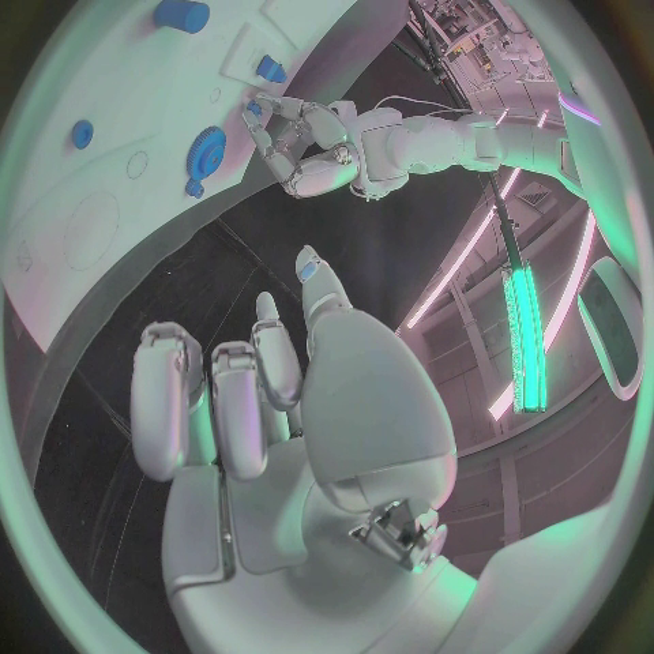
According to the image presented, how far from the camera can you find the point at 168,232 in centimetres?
20.3

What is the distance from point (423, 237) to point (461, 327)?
2.025 metres

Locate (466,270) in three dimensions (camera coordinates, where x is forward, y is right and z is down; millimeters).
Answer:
(2586, 2588, -786)

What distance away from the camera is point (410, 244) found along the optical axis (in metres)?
0.947

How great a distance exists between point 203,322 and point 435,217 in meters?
1.253

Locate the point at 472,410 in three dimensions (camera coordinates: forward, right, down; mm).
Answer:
(1778, 1939, 868)

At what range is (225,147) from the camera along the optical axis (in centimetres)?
20.3

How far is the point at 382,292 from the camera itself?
1.146m

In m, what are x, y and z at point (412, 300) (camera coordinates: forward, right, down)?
(1.161, 0.628, -0.140)

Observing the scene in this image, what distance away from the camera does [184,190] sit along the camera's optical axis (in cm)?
18.3

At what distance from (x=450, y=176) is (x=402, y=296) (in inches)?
26.39

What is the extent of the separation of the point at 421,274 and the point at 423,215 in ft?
1.030

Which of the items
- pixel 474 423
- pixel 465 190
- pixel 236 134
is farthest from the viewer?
pixel 474 423

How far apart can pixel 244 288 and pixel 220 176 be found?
2.387 ft

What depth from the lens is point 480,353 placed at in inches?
62.75

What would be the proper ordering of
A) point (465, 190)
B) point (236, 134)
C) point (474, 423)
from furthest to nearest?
point (474, 423) → point (465, 190) → point (236, 134)

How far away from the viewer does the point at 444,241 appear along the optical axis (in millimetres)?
919

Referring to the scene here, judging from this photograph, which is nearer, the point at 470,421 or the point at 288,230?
the point at 288,230

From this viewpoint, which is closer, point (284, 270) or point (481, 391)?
point (284, 270)

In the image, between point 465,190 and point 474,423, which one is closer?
point 465,190

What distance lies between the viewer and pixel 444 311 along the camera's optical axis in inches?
97.44

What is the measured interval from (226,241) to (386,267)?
93.3 cm

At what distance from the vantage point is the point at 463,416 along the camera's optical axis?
184.1 cm
